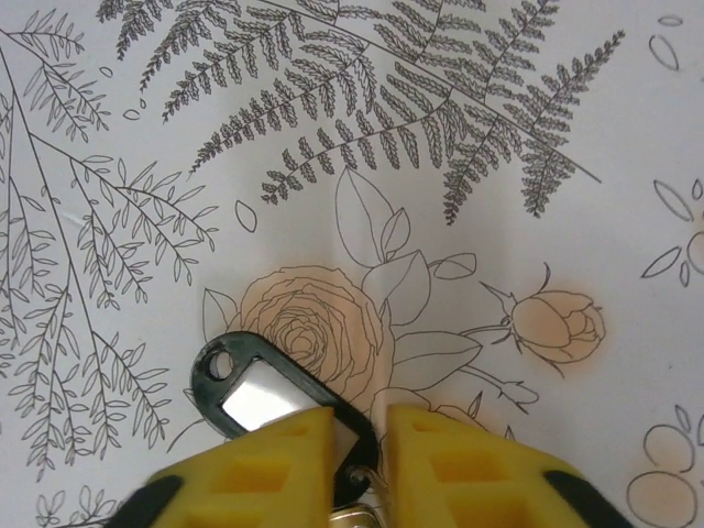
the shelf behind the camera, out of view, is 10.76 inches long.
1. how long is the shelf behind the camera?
the shelf is 10.76 inches long.
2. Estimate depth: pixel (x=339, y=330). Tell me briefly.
It's roughly 0.101 meters from the lens.
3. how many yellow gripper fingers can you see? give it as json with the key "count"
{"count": 2}
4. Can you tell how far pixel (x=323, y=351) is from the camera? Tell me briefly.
Looks like 0.100 meters.
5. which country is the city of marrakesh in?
marrakesh is in morocco.
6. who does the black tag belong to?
i can't tell who owns it just from the photo.
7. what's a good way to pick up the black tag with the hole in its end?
grip it gently across its narrow sides so it doesn't slip or twist.
